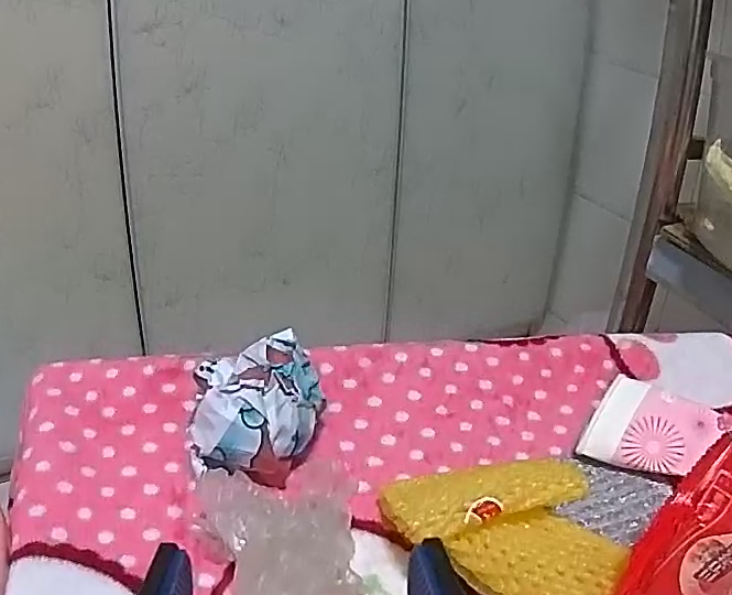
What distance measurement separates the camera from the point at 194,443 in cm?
29.3

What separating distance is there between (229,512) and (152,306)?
677 mm

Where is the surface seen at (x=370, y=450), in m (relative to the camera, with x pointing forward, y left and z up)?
(0.327, -0.003, -0.074)

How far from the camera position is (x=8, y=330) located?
2.575 feet

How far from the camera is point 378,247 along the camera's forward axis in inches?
40.40

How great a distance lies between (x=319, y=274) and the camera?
3.270ft

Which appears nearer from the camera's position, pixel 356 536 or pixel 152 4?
pixel 356 536

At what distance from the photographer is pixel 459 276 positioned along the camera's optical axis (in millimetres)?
1141

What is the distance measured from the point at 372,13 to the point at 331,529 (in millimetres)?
768

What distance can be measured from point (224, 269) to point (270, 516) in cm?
69.8

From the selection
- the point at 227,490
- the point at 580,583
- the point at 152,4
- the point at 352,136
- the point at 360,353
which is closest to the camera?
the point at 580,583

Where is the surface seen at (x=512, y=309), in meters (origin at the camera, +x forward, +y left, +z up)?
(1.245, -0.272, -0.018)

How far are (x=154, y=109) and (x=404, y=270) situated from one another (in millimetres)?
474

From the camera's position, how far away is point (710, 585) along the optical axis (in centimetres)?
18.7

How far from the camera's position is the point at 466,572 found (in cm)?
24.5

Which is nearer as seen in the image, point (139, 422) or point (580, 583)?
point (580, 583)

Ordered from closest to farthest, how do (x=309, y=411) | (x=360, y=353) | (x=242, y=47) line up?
1. (x=309, y=411)
2. (x=360, y=353)
3. (x=242, y=47)

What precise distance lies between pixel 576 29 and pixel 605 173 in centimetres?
24.9

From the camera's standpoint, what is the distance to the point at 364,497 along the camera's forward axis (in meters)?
0.299

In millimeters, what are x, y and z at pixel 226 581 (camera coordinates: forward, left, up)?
(251, 55, -113)

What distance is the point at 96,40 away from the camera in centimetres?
69.4

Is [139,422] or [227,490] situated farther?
[139,422]

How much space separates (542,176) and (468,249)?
0.186 m
